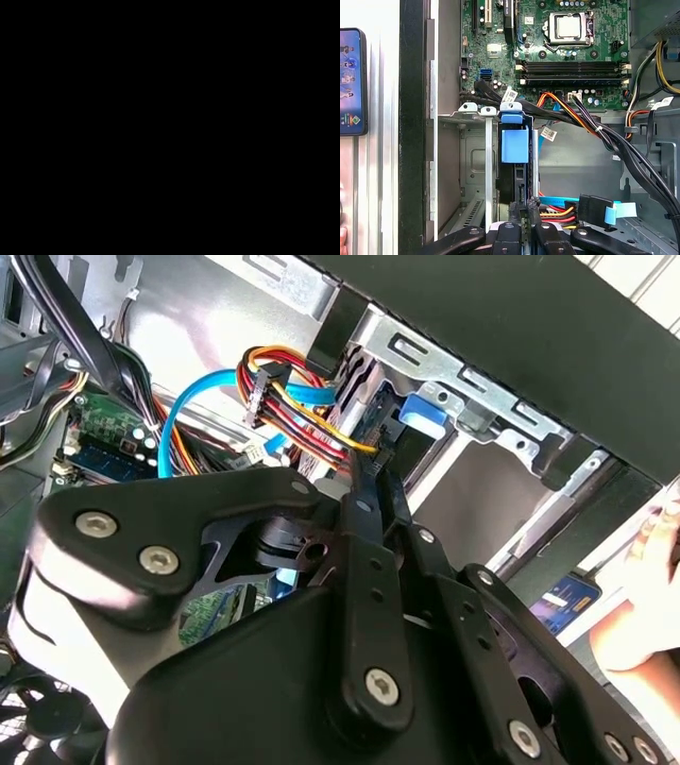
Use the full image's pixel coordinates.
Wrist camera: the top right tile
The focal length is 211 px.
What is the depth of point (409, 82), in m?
0.151
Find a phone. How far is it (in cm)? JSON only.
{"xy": [352, 82], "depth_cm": 32.2}
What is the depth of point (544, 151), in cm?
32.4
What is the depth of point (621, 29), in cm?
30.7
